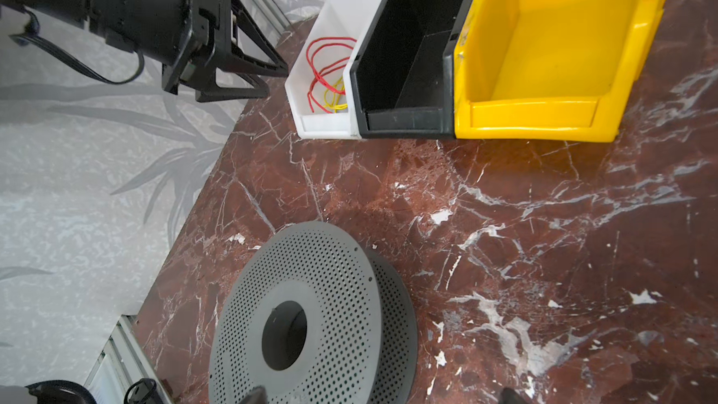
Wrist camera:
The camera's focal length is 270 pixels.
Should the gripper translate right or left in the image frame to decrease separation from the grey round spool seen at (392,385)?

right

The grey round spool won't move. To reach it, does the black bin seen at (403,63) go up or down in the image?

down

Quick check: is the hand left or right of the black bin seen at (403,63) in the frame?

left

